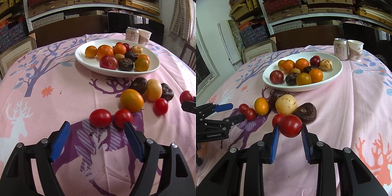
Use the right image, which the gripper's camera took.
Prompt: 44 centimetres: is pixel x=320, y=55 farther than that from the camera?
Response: no

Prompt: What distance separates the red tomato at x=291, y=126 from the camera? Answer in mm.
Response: 104 millimetres

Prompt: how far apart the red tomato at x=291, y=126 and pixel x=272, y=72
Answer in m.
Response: 0.191 metres

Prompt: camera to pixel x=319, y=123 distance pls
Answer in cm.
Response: 16.1 centimetres

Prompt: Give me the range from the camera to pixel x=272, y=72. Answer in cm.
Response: 25.3 centimetres

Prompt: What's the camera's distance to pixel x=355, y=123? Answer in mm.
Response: 136 millimetres

